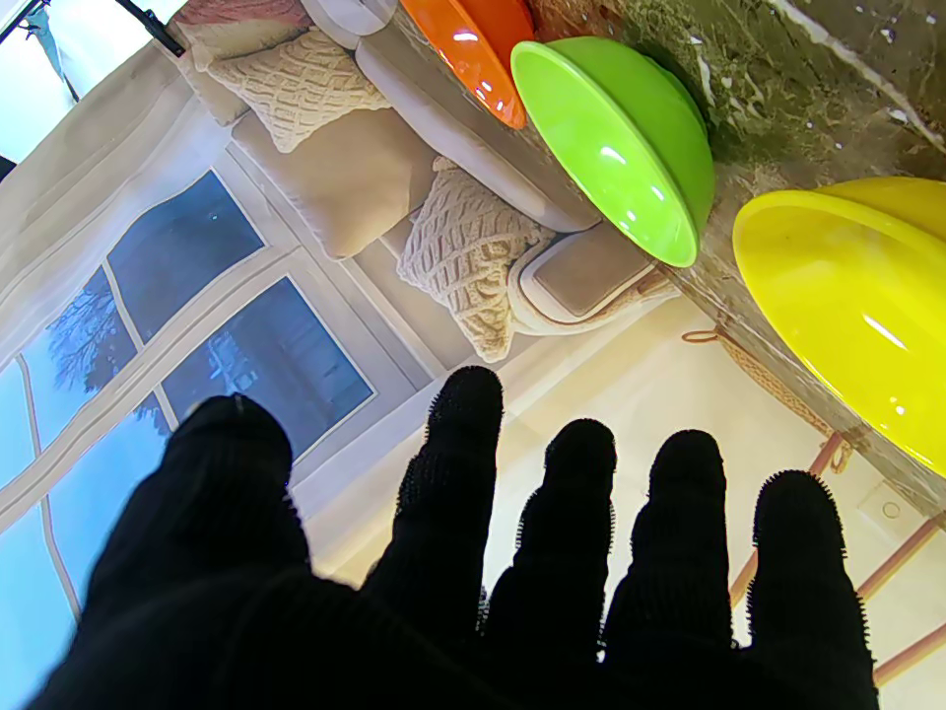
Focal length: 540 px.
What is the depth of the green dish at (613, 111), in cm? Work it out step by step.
True span ≈ 11.3 cm
Opposite edges: (552, 42), (705, 224)
Span in pixels = √((705 - 552)² + (224 - 42)²) = 238 px
Distance from the camera = focal length × true span / span in pixels = 540 × 11.3 / 238 = 25.6 cm
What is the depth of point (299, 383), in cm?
63.3
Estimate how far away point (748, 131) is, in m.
0.251
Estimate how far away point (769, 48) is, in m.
0.199
